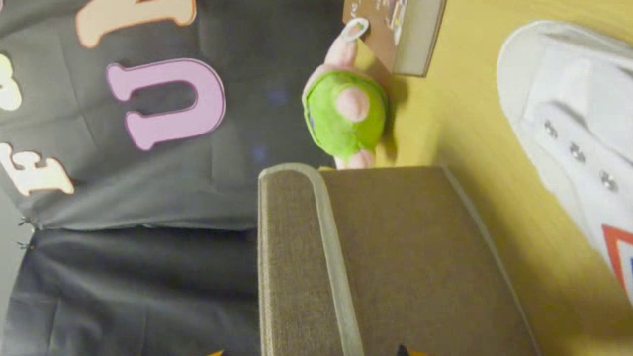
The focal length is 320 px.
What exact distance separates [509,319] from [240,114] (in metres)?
0.858

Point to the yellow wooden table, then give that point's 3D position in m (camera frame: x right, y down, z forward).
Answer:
[467, 78], at (0.131, -0.106, 0.254)

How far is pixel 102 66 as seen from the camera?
2.397 ft

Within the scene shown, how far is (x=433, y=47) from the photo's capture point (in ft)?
0.981

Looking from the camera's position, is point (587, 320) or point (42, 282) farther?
point (42, 282)

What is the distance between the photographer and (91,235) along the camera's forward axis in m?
1.131

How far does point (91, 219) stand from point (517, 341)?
1528 mm

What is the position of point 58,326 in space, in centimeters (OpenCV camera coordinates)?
(-95.3, 56.1, 77.6)

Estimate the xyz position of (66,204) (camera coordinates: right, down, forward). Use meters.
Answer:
(-1.092, 0.074, 1.115)

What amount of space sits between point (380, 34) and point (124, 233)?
1.243 meters

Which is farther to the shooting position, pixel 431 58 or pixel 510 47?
pixel 431 58

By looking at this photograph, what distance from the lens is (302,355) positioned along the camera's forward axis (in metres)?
0.132

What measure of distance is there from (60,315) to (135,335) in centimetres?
38.9

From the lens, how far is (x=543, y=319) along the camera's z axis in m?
0.161

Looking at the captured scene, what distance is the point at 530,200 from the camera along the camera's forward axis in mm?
191

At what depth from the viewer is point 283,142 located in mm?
961

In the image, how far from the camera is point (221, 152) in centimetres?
98.4

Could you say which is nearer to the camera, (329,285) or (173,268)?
(329,285)

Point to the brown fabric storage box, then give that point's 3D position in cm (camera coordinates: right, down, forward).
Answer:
(427,277), at (7.1, 7.0, 18.7)
